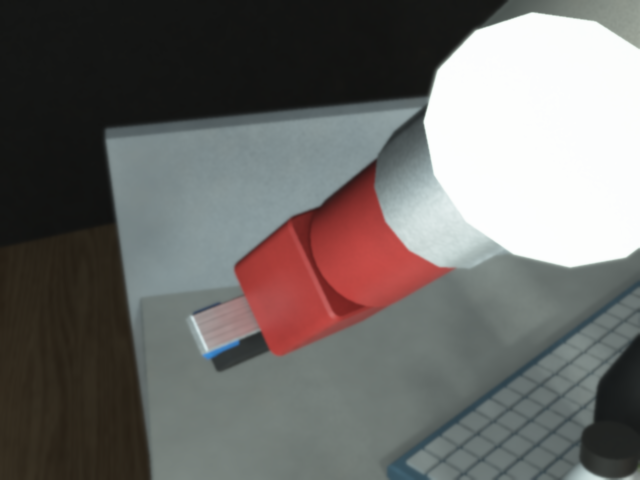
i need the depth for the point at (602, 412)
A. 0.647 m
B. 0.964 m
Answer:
A.
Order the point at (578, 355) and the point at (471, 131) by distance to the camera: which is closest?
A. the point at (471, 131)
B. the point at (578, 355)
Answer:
A.
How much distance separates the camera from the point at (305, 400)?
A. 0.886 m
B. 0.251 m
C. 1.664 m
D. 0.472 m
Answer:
A.
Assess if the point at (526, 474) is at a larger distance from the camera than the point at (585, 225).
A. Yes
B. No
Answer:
A.
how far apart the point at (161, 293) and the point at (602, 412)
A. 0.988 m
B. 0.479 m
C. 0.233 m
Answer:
B.
